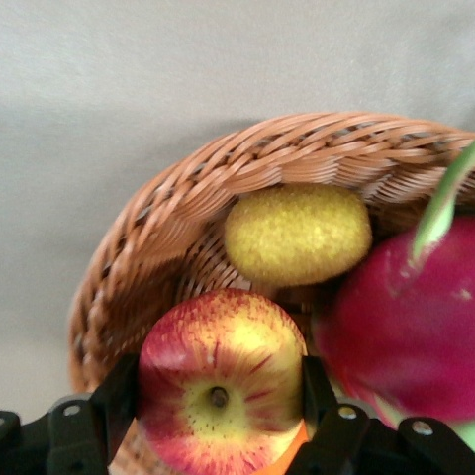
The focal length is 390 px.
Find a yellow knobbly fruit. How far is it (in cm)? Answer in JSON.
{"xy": [298, 234], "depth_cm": 15.8}
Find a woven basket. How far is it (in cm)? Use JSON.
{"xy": [171, 199], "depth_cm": 15.2}
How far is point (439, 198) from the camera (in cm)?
14.7
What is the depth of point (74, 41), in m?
0.197
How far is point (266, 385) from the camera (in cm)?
13.3
